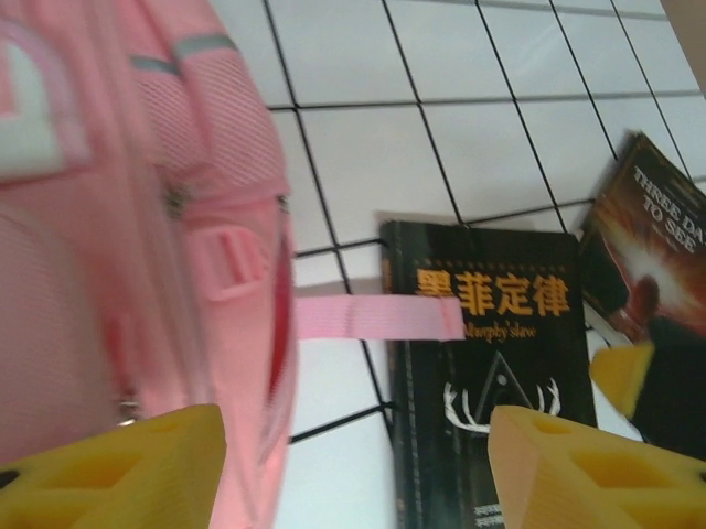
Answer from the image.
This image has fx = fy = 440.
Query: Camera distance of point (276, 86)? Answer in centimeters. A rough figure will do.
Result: 29 cm.
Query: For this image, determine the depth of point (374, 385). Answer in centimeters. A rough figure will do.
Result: 26 cm.
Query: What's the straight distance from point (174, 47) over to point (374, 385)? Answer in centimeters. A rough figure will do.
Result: 21 cm.
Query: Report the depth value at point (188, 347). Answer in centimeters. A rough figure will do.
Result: 17 cm.
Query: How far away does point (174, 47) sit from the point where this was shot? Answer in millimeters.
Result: 209 mm.
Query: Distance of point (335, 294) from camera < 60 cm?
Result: Yep.
